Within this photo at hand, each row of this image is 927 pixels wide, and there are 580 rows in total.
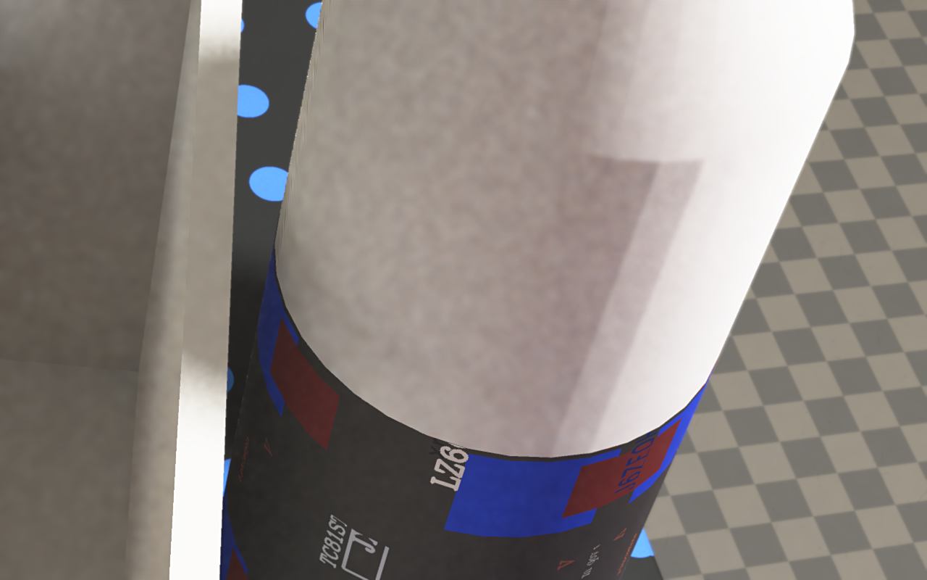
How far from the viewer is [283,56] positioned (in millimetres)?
689

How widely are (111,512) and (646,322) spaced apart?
22.2cm

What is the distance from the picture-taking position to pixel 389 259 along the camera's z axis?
0.38m

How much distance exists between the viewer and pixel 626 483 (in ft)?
1.41

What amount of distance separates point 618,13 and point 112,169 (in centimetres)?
22.3

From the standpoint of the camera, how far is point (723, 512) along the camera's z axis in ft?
5.13

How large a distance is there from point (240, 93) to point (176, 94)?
0.15 m

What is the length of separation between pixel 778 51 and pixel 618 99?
28mm

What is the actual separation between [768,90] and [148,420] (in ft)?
0.64

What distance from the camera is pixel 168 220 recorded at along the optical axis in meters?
0.50

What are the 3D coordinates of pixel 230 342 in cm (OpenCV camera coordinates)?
(-6.2, 1.4, 61.4)

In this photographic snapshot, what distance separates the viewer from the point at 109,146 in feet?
1.75

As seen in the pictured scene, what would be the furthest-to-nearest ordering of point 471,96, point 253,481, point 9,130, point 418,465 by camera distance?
point 9,130 > point 253,481 > point 418,465 > point 471,96

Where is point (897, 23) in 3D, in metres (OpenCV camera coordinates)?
(0.368, -0.225, 1.940)

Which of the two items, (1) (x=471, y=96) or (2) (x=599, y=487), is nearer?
(1) (x=471, y=96)

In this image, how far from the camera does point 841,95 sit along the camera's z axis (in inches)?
73.46

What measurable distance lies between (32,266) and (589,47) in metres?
0.25

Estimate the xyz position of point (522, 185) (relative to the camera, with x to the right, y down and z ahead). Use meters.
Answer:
(0.009, -0.016, 0.359)

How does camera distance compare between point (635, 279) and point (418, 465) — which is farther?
point (418, 465)

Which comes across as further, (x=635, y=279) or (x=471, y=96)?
(x=635, y=279)

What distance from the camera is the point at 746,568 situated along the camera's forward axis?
5.038ft

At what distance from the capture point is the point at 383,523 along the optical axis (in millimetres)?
431

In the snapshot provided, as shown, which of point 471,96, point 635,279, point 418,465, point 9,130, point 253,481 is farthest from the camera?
point 9,130
